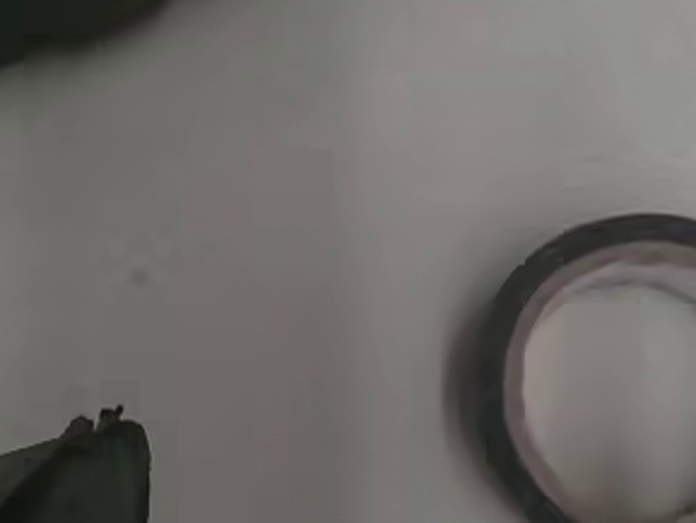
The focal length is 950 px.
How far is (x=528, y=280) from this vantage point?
5.11 inches

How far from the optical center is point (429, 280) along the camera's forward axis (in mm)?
143

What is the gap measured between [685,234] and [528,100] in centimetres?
3.5

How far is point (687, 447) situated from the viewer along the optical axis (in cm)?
13.5

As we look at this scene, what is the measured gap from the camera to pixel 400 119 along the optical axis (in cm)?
15.1

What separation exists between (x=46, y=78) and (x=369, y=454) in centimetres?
7.8

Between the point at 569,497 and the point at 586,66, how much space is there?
6.8cm

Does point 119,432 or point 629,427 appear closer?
point 119,432

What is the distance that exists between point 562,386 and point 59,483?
84mm

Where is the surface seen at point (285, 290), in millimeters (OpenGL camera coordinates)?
(-9, -4, -144)

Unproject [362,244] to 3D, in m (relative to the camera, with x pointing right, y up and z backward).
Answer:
(0.002, 0.003, -0.145)

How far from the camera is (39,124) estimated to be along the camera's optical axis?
0.502 feet

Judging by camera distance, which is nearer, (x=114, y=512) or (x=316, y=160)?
(x=114, y=512)

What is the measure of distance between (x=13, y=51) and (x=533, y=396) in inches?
3.66

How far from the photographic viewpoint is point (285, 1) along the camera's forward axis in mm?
155

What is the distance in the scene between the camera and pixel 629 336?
0.461 ft

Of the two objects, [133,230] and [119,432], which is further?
[133,230]

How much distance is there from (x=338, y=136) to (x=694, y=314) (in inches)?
2.40

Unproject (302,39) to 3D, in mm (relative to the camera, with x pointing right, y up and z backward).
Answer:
(-7, 35, -154)

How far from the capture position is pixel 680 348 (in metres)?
0.139

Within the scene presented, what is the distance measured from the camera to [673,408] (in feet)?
0.448
